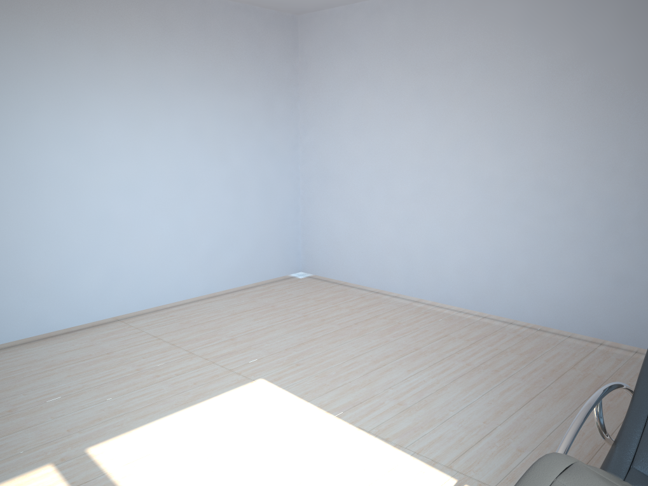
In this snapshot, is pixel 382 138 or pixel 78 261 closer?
pixel 78 261

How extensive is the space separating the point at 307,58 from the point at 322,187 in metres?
1.42

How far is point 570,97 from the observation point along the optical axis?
4365 mm

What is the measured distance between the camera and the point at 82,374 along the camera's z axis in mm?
3922

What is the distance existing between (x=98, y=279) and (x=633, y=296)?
4.34 meters

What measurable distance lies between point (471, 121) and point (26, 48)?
3.64 m

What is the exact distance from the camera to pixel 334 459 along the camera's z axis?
287 centimetres

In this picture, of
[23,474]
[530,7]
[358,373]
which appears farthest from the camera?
[530,7]

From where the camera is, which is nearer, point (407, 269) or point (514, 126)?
point (514, 126)

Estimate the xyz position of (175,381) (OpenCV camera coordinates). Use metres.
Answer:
(-1.00, 0.93, 3.79)

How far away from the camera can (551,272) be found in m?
4.65

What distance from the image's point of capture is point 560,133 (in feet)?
14.6

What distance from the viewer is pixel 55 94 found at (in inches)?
175

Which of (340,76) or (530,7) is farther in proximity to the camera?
(340,76)

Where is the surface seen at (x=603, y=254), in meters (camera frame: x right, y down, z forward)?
(2.15, 0.09, 4.35)

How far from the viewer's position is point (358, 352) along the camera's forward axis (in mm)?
4298

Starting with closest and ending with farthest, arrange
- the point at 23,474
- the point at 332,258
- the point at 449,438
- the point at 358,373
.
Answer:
the point at 23,474 < the point at 449,438 < the point at 358,373 < the point at 332,258

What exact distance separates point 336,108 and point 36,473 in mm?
4410

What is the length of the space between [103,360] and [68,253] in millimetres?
1059

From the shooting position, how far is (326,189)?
6.27 meters

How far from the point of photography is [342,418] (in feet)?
10.8

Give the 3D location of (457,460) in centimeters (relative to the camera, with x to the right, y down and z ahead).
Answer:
(68, 110, 286)

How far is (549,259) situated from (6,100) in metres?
4.42
